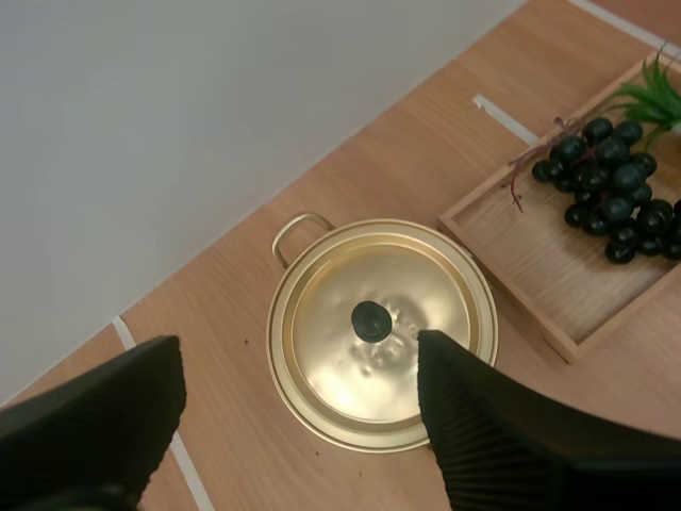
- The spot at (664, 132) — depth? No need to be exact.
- 13 inches
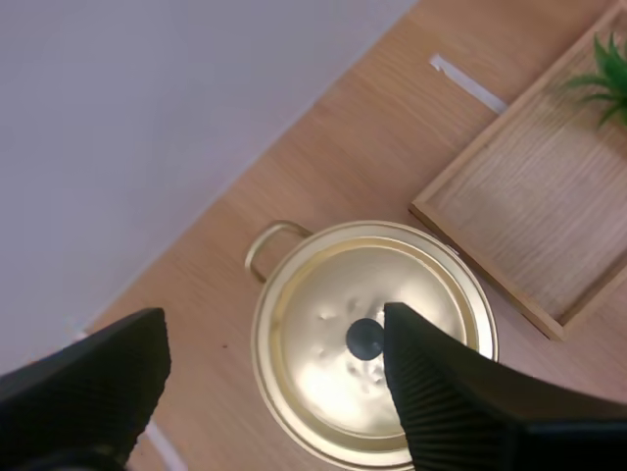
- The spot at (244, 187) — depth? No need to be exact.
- 15 inches
